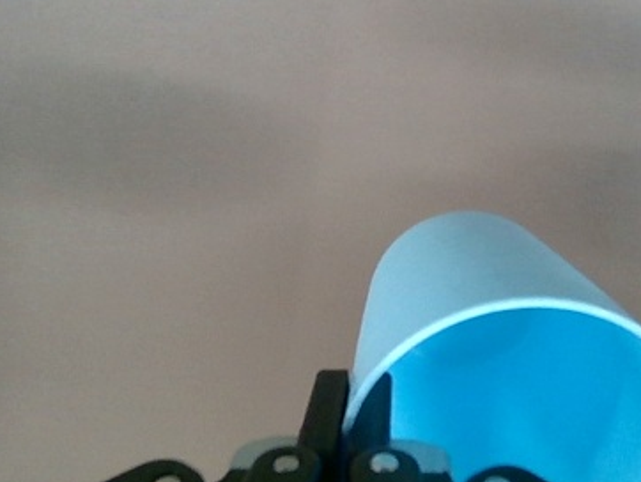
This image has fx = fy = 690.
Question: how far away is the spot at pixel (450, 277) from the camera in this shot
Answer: 153 mm

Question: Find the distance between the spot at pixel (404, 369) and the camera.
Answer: 227 mm

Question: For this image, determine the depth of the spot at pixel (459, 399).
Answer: 217 mm

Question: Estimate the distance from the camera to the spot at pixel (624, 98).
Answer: 353 mm

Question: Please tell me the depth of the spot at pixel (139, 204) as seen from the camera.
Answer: 401 mm

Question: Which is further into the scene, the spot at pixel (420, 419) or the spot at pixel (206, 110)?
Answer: the spot at pixel (206, 110)

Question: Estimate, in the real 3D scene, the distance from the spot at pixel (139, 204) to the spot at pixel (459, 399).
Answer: 245 mm

